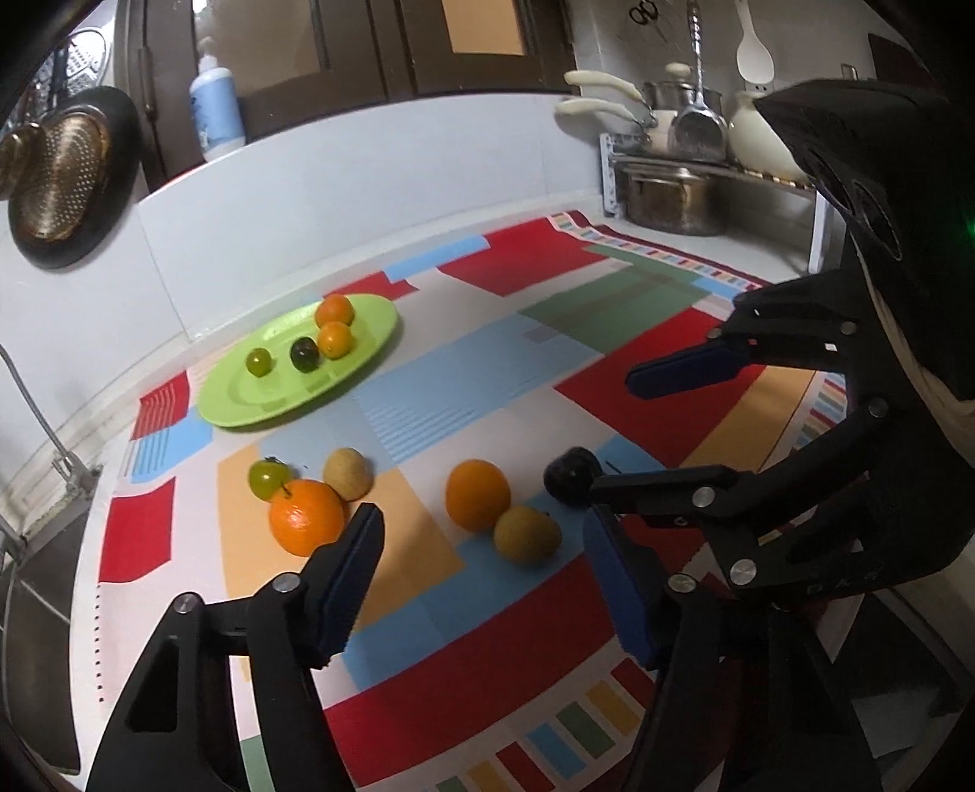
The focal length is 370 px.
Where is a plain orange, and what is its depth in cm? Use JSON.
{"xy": [477, 495], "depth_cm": 15.8}
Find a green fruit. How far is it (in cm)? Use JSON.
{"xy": [266, 477], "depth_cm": 19.1}
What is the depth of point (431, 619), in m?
0.14
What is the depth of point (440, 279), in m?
0.44
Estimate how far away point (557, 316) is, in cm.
32.2
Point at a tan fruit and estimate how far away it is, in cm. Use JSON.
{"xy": [347, 472], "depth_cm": 18.5}
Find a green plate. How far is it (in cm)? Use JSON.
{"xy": [256, 401], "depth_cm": 28.7}
